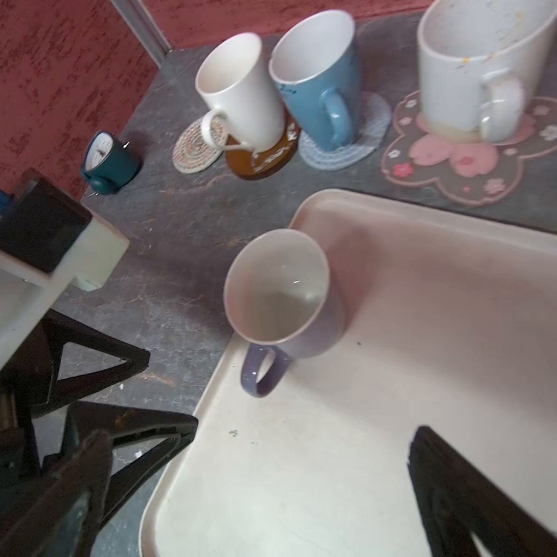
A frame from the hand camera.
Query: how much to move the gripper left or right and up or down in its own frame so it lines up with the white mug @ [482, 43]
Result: Right 0.201m; up 0.135m
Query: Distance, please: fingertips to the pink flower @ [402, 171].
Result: About 0.309m
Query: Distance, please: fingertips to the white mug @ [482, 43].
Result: About 0.368m
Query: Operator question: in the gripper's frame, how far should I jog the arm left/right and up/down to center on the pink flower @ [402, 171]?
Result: Right 0.148m; up 0.032m
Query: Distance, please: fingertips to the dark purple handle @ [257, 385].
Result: About 0.154m
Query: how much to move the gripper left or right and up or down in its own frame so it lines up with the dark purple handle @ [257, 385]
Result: Left 0.001m; down 0.096m
